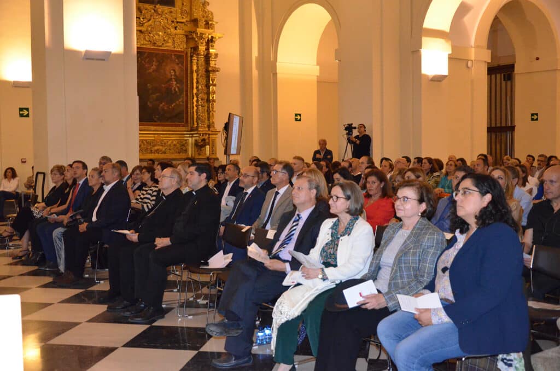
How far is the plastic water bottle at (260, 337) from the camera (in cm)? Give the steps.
Edges: (260, 329), (259, 345)
True span ≈ 12.9 cm
Span in pixels = √((260 − 259)² + (345 − 329)²) = 16 px
Focal length ≈ 620 px
Depth = focal length × true span / span in pixels = 620 × 12.9 / 16 = 499.9 cm
